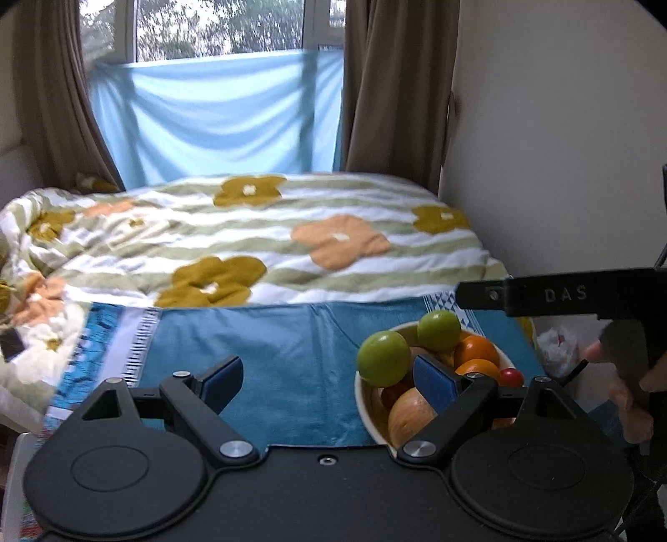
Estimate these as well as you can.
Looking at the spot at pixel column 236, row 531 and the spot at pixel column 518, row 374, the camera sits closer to the spot at pixel column 236, row 531.
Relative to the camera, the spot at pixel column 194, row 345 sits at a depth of 373 mm.
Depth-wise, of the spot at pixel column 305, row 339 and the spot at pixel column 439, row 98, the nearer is the spot at pixel column 305, row 339.
